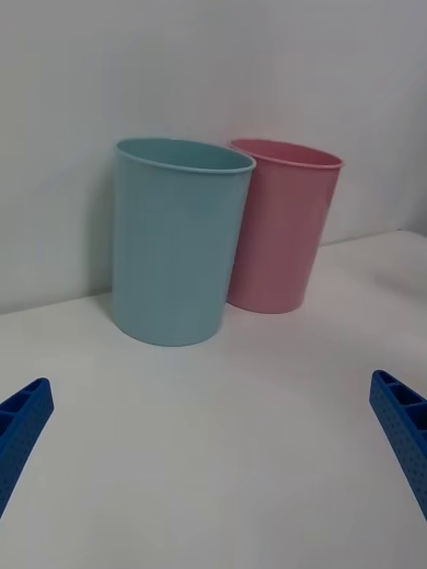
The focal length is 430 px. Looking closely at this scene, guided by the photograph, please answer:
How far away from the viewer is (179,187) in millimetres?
429

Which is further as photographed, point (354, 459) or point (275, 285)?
point (275, 285)

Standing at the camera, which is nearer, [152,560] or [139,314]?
[152,560]

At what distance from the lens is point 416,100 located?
2.812 ft

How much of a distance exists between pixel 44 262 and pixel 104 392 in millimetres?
205

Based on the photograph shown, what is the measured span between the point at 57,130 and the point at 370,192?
66.0cm

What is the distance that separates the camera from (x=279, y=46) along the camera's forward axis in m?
0.62

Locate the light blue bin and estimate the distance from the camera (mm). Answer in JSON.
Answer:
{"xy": [173, 243], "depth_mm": 459}

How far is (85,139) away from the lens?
0.51m

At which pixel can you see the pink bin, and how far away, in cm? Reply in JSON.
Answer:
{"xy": [284, 232], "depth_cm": 56.3}

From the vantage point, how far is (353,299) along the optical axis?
69.2cm

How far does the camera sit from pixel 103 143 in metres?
0.52

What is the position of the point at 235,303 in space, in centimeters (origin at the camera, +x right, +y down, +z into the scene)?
(3.3, 2.7, 62.9)

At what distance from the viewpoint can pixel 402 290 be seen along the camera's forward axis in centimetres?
73.9

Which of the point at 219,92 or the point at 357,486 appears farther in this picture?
the point at 219,92

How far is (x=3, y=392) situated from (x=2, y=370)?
3.5 centimetres

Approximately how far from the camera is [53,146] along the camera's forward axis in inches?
19.32

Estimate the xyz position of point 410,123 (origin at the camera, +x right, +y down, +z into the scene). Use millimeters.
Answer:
(409, -336, 875)

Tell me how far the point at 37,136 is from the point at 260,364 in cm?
36.6
